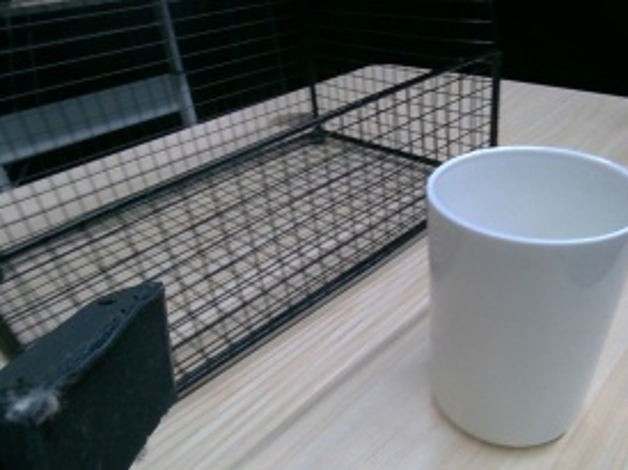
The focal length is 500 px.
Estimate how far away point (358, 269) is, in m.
0.299
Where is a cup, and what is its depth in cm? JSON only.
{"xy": [535, 292], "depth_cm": 14.9}
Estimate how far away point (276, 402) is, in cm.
22.8
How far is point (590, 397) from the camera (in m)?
0.218
